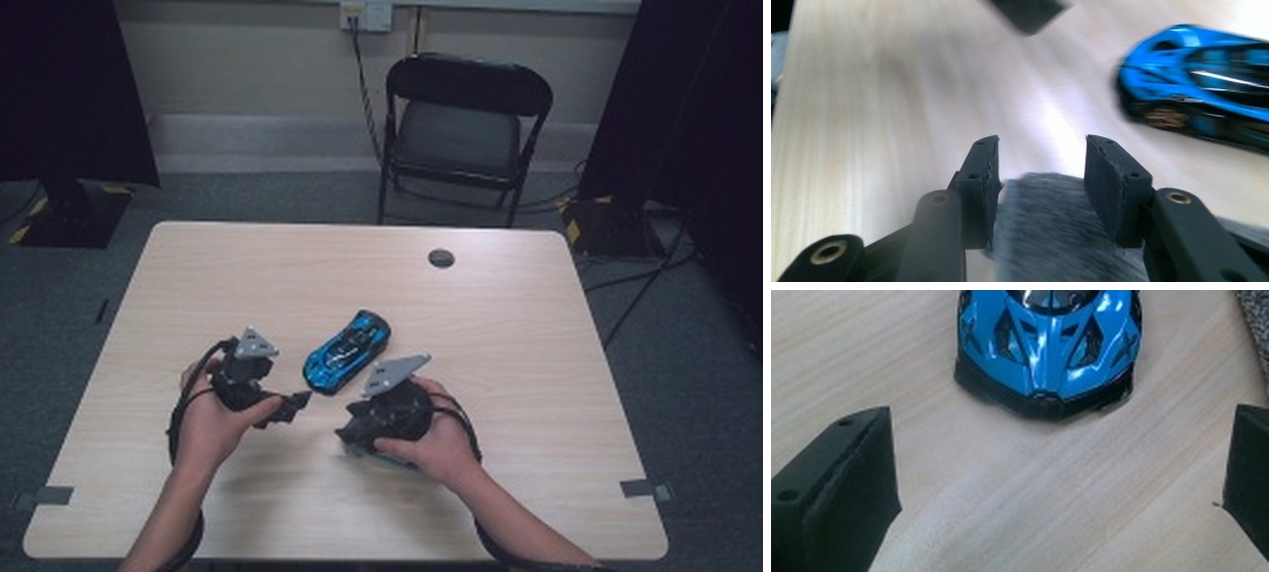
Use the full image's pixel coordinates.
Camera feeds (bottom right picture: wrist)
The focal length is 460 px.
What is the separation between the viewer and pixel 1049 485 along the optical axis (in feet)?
0.534

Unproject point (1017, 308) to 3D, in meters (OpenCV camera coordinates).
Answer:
(-0.001, -0.044, 0.163)

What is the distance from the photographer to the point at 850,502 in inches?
3.13

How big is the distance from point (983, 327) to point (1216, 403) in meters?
0.095

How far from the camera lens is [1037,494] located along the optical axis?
0.529 feet

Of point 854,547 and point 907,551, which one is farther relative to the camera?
point 907,551

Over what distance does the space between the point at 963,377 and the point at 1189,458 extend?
0.088m

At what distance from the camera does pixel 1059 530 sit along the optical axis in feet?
0.515

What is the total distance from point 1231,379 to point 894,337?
5.39 inches

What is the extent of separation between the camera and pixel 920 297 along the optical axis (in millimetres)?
192

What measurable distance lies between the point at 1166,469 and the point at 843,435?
119mm

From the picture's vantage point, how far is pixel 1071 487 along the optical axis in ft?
0.534

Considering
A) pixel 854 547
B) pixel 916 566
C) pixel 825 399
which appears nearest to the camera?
pixel 854 547

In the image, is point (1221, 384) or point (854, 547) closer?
point (854, 547)

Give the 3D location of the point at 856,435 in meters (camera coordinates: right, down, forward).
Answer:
(-0.031, 0.001, 0.086)

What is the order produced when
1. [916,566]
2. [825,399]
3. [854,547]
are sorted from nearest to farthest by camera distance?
[854,547] → [916,566] → [825,399]

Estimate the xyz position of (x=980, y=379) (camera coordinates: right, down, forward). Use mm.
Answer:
(-14, -18, 164)

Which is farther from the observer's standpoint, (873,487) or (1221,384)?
(1221,384)

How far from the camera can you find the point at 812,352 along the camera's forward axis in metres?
0.178

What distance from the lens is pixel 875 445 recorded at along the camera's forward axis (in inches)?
3.58

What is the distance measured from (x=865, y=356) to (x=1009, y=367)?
0.200ft

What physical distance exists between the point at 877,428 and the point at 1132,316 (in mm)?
108

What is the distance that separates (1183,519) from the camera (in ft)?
0.527
